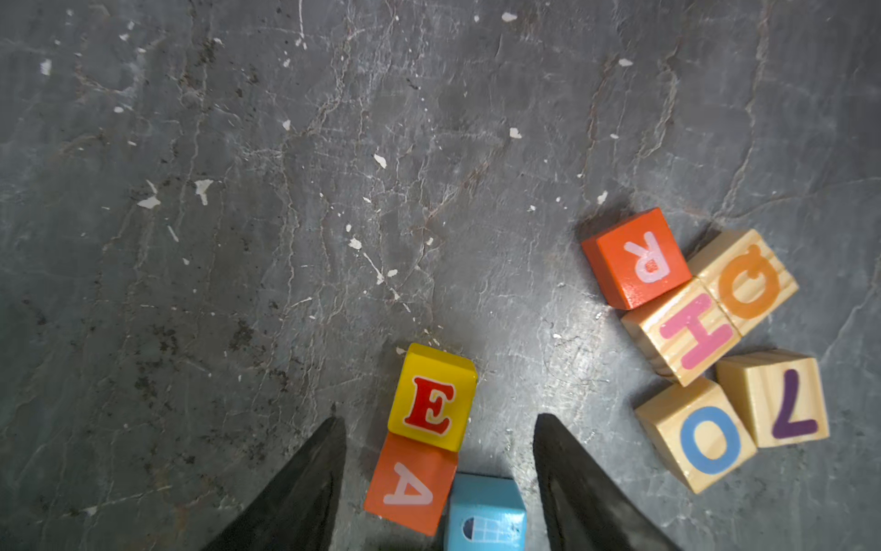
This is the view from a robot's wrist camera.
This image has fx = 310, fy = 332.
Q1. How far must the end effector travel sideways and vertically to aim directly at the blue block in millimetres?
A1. right: 18 millimetres / down: 40 millimetres

